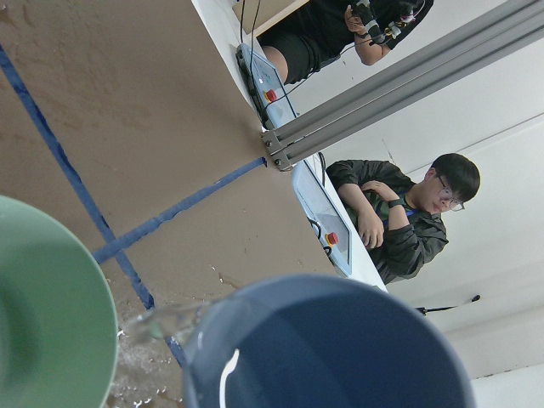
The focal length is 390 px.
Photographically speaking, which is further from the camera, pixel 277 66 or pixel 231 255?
pixel 277 66

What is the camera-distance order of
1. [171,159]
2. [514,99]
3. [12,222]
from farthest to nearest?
1. [514,99]
2. [171,159]
3. [12,222]

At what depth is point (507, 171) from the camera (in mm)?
2290

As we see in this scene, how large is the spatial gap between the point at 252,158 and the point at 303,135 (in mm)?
90

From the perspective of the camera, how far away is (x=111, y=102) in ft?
1.14

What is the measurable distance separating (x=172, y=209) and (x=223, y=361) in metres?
0.18

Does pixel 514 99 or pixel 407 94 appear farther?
pixel 514 99

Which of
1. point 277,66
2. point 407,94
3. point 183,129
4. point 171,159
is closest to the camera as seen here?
point 171,159

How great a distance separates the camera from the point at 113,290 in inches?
10.48

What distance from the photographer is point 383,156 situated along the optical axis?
7.994 ft

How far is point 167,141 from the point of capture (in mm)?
398

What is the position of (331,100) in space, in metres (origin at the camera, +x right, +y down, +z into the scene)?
(0.084, -0.148, 0.569)

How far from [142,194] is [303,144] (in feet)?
1.05

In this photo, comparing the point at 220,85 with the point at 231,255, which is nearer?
the point at 231,255

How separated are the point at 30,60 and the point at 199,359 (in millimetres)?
246

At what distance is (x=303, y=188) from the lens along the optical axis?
3.116 ft

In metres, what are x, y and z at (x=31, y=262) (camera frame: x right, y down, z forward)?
(-0.122, 0.030, 0.199)

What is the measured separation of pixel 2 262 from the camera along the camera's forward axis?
0.20m

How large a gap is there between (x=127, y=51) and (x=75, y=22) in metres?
0.06

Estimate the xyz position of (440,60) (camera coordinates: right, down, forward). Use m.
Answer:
(0.219, -0.185, 0.512)

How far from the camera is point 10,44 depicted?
0.908 ft

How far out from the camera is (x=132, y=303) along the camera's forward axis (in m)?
0.28

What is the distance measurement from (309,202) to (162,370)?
0.69 metres
